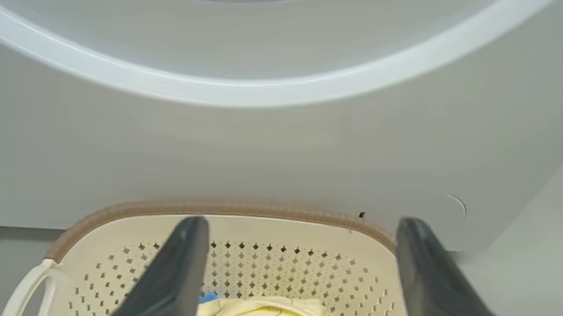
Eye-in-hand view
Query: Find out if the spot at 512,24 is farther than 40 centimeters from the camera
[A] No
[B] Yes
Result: A
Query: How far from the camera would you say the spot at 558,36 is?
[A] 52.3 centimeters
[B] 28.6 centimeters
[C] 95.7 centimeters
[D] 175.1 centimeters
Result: B
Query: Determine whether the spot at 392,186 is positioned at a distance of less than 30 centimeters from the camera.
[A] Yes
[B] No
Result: B
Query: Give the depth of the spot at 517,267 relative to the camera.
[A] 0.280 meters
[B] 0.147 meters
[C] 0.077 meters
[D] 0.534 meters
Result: D
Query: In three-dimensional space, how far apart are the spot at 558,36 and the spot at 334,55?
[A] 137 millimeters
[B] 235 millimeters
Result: A
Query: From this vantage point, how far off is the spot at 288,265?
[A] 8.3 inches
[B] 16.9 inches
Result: B
